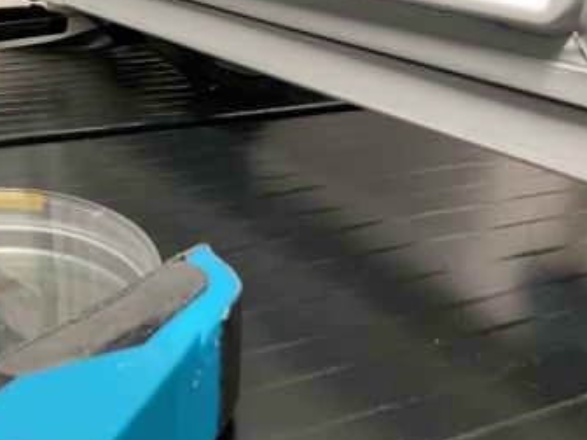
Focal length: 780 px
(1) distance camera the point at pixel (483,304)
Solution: 24.4cm.
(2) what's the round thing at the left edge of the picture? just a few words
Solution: a clear round dish or container
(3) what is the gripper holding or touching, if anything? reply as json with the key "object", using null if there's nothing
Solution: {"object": "clear round container"}
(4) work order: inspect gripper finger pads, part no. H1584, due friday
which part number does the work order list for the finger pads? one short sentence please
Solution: the part number listed is H1584.
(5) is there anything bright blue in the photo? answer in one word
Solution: yes
